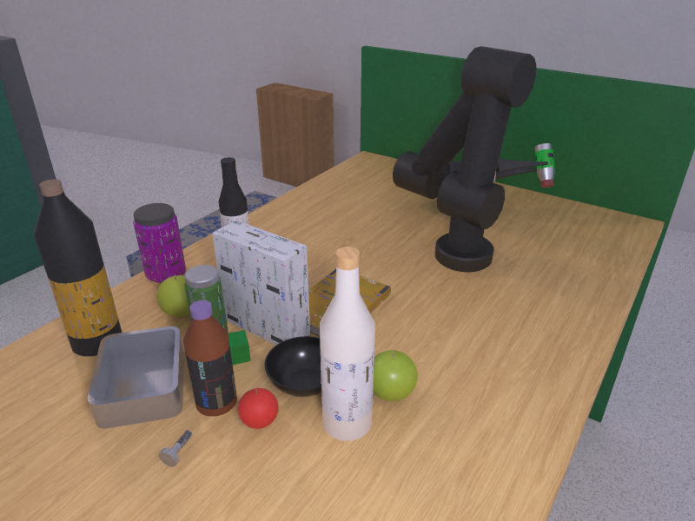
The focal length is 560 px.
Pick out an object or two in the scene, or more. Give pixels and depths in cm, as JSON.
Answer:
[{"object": "bin", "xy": [137, 375], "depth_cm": 93.7}, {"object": "bowl", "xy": [295, 366], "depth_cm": 95.3}, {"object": "bottle", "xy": [75, 270], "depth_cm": 89.4}]

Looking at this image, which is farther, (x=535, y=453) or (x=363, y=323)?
(x=535, y=453)

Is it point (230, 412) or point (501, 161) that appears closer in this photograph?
point (230, 412)

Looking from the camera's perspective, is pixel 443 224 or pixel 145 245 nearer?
pixel 145 245

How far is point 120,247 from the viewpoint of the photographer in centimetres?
274.3

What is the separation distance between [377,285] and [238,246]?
0.324 m

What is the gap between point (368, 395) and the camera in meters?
0.798

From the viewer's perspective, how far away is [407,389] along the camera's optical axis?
858 mm

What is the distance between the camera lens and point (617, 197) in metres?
1.462

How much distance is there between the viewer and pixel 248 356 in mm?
965

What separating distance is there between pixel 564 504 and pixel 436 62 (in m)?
1.286

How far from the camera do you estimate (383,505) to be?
2.405ft

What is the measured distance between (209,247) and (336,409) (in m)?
0.644

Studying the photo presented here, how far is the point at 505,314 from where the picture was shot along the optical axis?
3.569 feet

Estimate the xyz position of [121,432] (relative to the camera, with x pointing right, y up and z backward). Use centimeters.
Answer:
(-33.9, -25.9, -83.6)

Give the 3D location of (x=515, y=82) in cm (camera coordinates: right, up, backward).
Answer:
(31.4, 33.2, -104.1)

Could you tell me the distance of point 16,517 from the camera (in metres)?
0.717

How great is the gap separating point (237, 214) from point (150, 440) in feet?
1.712
